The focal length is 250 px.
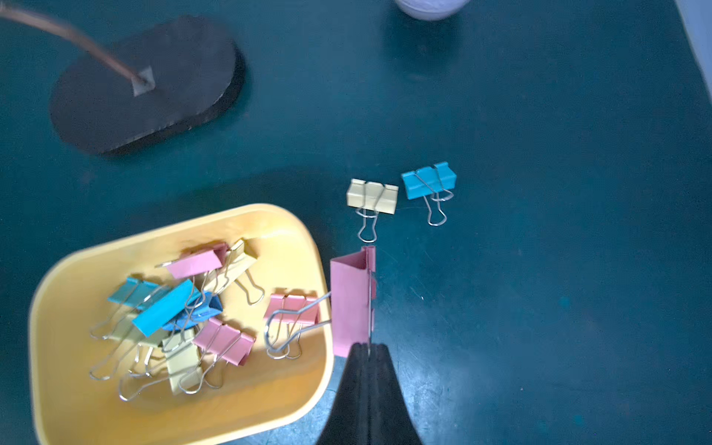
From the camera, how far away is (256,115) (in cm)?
30.5

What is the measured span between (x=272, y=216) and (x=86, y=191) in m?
0.264

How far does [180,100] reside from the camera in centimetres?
29.2

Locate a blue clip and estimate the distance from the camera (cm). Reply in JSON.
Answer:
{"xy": [428, 180], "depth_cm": 26.9}

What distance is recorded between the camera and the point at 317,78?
0.308 metres

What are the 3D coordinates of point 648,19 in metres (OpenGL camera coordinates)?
(0.346, 0.223, -0.299)

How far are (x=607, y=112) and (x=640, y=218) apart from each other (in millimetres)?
117

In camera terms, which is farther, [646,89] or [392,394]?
[646,89]

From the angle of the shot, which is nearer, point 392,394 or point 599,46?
point 392,394

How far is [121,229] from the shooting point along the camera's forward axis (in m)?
0.293

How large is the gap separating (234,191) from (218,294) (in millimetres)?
109

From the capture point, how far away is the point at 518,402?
0.816ft

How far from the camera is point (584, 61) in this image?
0.296 metres

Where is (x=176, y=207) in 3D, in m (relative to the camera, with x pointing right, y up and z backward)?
(-0.217, 0.012, -0.294)

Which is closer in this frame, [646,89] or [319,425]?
[319,425]

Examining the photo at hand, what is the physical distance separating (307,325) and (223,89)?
267 mm

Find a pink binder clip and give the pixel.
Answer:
(350, 301)

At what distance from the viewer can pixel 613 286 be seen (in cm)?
26.0

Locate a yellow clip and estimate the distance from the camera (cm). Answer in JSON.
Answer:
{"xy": [372, 197], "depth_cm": 26.6}

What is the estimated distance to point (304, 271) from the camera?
273mm
